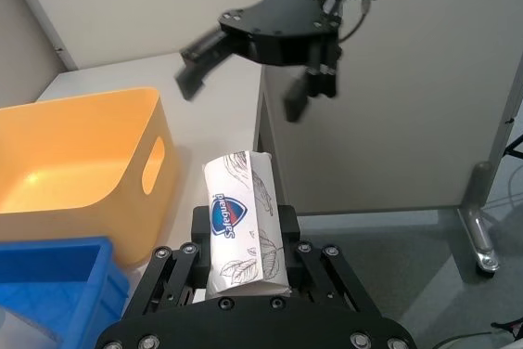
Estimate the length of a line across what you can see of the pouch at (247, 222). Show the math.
Real span ≈ 2.9 cm
Opposite edges: (211, 224), (279, 221)
Span in pixels = sqrt((279 - 211)^2 + (224 - 221)^2) = 68 px
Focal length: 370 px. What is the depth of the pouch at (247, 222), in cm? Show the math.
Depth = focal length * real span / span in pixels = 370 * 2.9 / 68 = 15.8 cm
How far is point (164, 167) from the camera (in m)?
0.46
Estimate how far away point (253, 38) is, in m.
0.25
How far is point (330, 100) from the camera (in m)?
0.92
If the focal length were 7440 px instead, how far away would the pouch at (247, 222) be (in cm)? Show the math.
Depth = focal length * real span / span in pixels = 7440 * 2.9 / 68 = 317.3 cm
